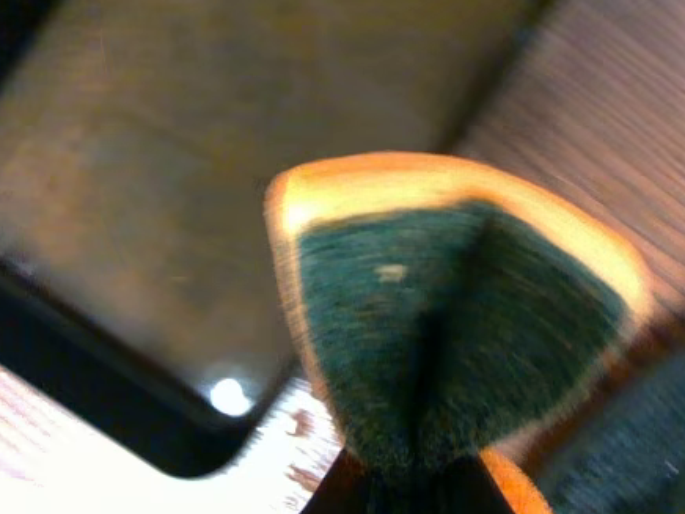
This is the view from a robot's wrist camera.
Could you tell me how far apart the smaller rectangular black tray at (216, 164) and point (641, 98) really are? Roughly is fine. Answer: 194 mm
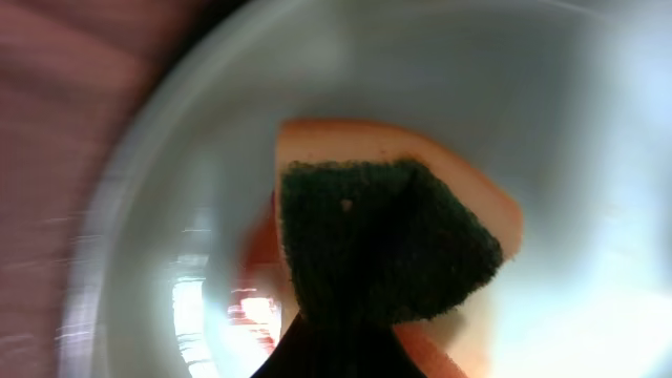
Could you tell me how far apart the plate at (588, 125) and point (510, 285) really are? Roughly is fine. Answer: 53 mm
